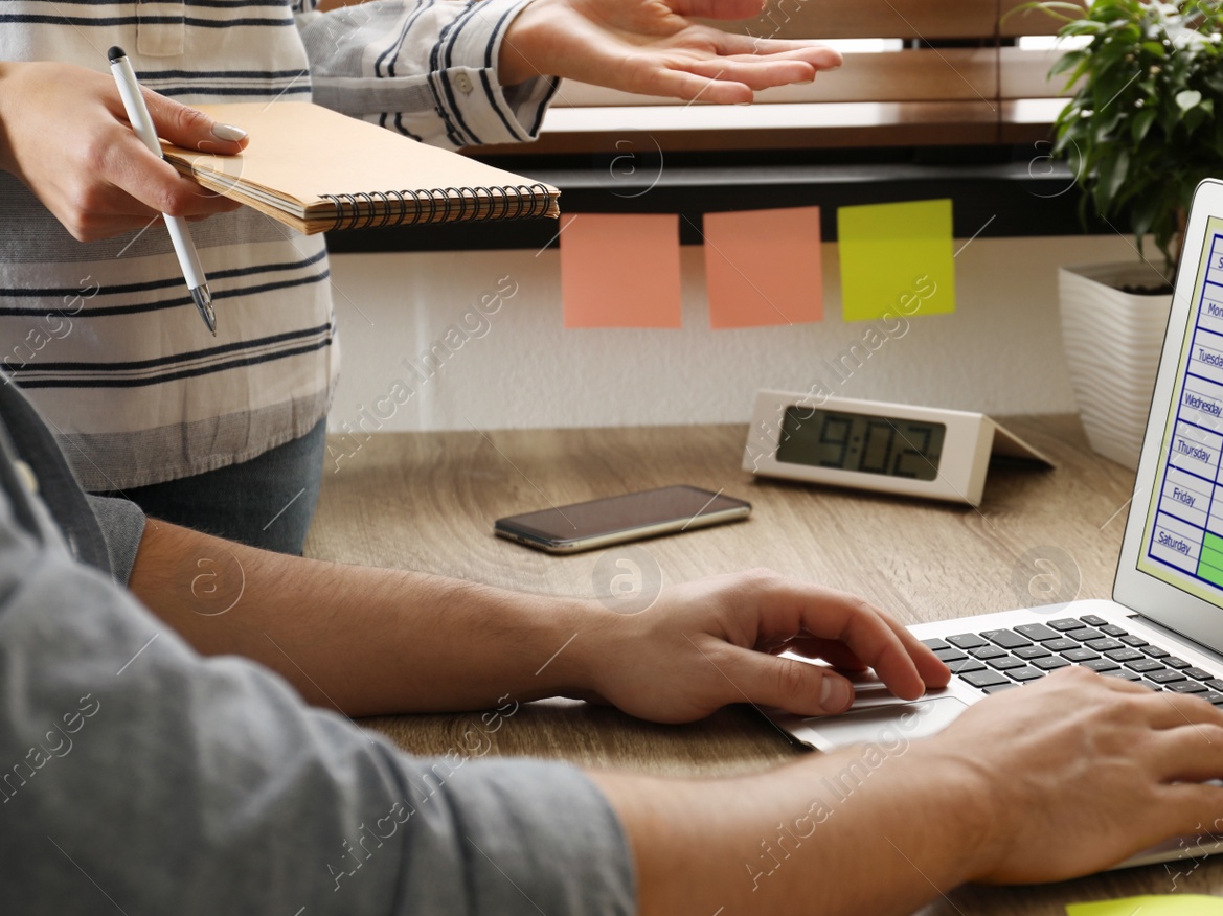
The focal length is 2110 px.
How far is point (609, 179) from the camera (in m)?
1.57
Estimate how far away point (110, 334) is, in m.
1.13
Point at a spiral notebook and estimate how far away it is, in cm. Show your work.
Position in the image: (354, 173)
Endpoints: (163, 145), (555, 206)
Span in pixels = sqrt((555 - 163)**2 + (206 - 145)**2) = 397 px
Physical span ~ 17.7 cm
Distance from the camera = focal length * physical span / span in pixels = 2110 * 17.7 / 397 = 94.1 cm
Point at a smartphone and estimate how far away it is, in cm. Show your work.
Position in the image: (621, 519)
Endpoints: (494, 532), (749, 505)
Span in pixels = sqrt((749 - 494)**2 + (532 - 505)**2) = 256 px
Physical span ~ 15.6 cm
Distance from the camera = focal length * physical span / span in pixels = 2110 * 15.6 / 256 = 128.6 cm
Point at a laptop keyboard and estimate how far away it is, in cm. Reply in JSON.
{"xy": [1169, 676], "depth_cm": 100.2}
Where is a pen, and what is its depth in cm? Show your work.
Position in the image: (156, 151)
Endpoints: (116, 47), (213, 331)
Span in pixels = sqrt((213 - 116)**2 + (331 - 47)**2) = 300 px
Physical span ~ 13.8 cm
Distance from the camera = focal length * physical span / span in pixels = 2110 * 13.8 / 300 = 97.1 cm
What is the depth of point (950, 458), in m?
1.34
